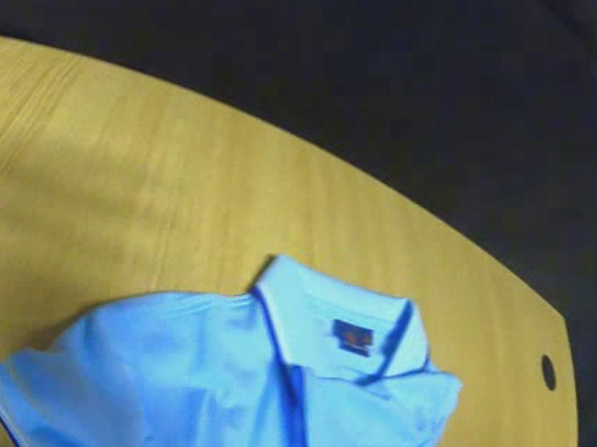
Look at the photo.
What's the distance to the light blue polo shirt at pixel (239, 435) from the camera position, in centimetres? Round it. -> 21
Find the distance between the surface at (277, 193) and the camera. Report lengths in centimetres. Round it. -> 39
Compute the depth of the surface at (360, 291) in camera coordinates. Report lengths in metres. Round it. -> 0.35
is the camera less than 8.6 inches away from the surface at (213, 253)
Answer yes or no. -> No.
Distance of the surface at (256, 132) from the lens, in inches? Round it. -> 17
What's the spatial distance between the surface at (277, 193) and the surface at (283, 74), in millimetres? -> 135
